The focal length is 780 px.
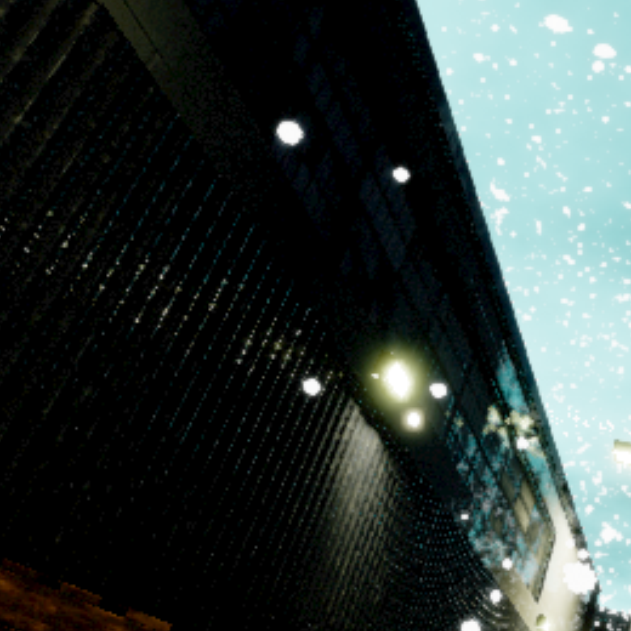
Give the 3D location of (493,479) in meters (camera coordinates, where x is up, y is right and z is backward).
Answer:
(-2.51, 2.74, -11.40)

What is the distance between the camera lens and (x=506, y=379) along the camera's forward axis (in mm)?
10788

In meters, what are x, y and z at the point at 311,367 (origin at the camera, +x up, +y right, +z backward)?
(-0.45, 0.00, -6.26)

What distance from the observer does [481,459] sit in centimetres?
1078

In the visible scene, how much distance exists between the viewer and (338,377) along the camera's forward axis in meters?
6.65

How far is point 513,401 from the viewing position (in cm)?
1123

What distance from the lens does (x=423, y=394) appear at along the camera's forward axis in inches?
342

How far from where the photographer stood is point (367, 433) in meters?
7.26

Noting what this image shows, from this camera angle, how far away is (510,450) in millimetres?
11976

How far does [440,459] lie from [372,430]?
1.98 metres

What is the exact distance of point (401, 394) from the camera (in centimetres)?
738

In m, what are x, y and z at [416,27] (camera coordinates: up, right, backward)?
(2.44, 0.90, -6.81)

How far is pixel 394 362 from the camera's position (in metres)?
7.17
